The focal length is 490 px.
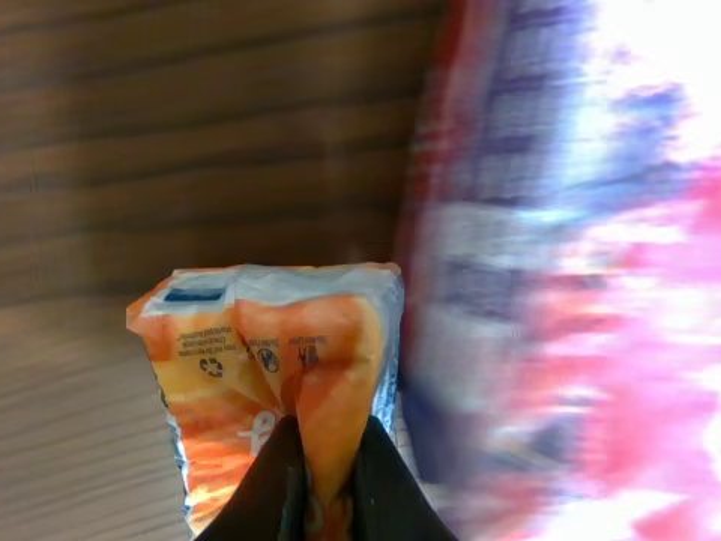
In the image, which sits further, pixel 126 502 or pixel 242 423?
pixel 126 502

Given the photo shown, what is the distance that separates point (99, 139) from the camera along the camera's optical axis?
0.106 metres

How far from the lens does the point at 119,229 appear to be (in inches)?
4.37

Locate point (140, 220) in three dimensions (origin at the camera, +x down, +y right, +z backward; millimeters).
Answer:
(-12, -52, -112)

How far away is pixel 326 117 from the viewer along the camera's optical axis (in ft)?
0.381

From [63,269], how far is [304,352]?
0.068 meters

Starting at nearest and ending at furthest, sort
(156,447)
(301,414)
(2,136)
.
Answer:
(301,414) → (2,136) → (156,447)

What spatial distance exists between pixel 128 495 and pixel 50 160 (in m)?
0.088

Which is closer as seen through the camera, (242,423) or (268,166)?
(242,423)

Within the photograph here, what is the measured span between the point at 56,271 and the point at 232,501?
0.079m

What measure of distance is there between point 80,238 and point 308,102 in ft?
0.205

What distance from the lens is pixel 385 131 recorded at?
0.393 ft

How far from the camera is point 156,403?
0.398ft

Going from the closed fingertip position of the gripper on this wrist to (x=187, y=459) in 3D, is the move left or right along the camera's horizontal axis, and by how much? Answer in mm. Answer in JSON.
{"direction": "left", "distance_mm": 25}

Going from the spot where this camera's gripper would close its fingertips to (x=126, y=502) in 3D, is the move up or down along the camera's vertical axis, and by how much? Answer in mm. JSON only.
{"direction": "down", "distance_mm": 28}

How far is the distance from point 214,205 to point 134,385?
5.0 cm

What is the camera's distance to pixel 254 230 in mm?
118

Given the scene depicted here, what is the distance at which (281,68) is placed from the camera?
0.367 ft

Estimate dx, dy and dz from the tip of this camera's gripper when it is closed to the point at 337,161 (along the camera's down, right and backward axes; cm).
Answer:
(-6.0, 0.3, -2.4)

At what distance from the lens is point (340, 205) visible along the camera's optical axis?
121mm

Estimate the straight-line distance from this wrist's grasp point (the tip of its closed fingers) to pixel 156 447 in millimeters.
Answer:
55

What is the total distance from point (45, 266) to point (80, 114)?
1.43 inches

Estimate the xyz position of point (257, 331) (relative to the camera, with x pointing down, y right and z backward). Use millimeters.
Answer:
(11, -18, -84)

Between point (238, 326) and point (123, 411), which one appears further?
point (123, 411)

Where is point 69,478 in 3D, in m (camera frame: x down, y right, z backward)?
(0.054, -0.076, -0.121)

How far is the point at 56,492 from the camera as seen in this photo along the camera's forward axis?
0.121 meters

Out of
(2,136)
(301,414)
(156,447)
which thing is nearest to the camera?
(301,414)
